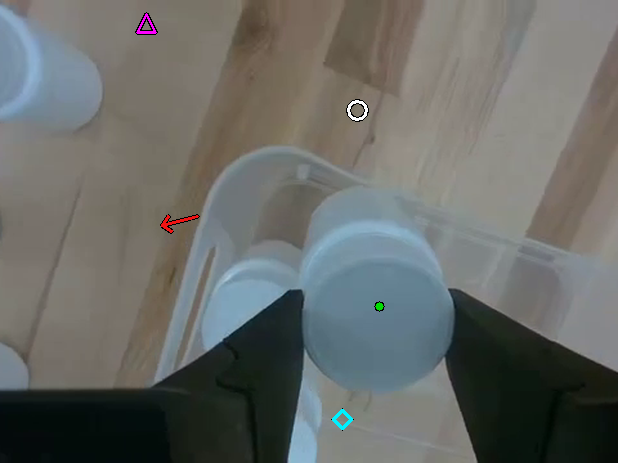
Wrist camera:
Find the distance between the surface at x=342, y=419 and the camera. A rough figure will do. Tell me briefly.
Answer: It's 228 millimeters away.
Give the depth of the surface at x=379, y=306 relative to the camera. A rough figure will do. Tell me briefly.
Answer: I'd estimate 94 millimeters.
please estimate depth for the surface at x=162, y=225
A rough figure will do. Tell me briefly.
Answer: I'd say 210 millimeters.
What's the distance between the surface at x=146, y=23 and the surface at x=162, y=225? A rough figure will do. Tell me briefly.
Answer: 94 millimeters
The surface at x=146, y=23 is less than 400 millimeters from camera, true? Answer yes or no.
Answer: Yes
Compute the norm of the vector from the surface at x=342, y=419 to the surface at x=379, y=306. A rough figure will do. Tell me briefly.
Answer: Around 159 millimeters.
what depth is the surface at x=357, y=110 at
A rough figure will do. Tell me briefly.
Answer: Its depth is about 205 millimeters.
